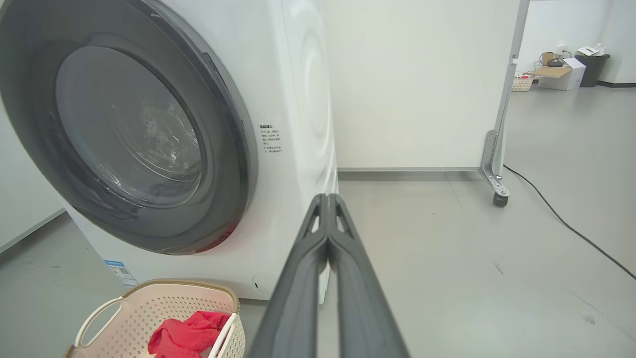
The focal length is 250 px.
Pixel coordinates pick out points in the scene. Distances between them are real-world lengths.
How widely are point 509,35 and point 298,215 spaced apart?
93.0 cm

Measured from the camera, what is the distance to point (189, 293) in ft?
1.86

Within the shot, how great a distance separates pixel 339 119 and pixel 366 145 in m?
0.17

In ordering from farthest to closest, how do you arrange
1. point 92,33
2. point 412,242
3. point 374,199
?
point 374,199, point 412,242, point 92,33

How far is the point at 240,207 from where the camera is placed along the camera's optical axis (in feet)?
1.35

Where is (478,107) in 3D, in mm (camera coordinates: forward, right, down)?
(913, 623, -264)

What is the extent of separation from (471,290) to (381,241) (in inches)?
10.70

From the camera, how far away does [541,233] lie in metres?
0.73

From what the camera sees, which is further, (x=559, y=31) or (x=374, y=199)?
(x=559, y=31)

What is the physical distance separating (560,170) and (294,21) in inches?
51.42

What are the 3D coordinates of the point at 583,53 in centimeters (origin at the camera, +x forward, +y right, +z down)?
(234.1, 278.8, -127.1)

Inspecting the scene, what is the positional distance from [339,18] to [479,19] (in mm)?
463

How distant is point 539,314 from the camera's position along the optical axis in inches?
20.39

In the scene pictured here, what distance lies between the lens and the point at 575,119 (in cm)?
156.2

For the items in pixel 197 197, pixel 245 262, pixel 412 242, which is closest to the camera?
pixel 197 197

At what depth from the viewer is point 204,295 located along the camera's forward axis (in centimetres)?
55.3

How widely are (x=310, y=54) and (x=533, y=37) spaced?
3.35 meters

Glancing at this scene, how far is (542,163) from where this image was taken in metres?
1.10

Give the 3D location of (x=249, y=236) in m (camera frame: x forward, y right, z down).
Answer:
(0.508, -0.135, 0.123)

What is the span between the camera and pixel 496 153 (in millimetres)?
988

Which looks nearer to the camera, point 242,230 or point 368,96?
point 242,230

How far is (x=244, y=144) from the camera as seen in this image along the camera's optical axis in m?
0.37

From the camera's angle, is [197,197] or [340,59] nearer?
[197,197]
